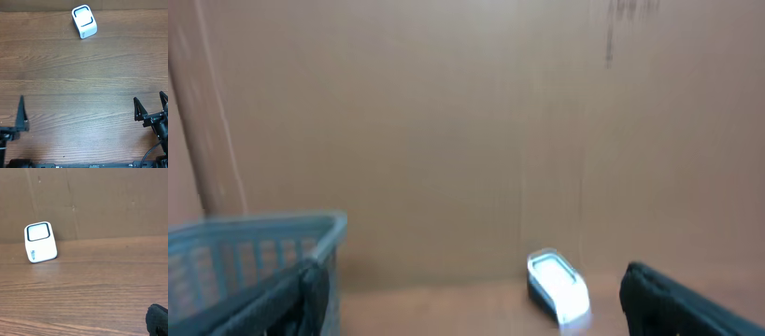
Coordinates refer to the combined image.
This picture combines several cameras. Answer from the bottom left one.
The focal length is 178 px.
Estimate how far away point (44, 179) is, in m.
0.592
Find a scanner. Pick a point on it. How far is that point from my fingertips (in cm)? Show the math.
Where the fingertips would meet: pixel (61, 312), depth ≈ 9.5 cm
Scanner: pixel (40, 241), depth ≈ 53.5 cm
Forward = object depth − fingertip depth = 53.5 − 9.5 = 44.0 cm
Right of the fingertips ≈ -6.5 cm
Down from the fingertips ≈ -5.3 cm
Straight-line distance = √(forward² + right² + down²) = √(44.0² + (-6.5)² + (-5.3)²) = 44.8 cm
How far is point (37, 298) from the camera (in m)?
0.398
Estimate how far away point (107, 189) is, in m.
0.547
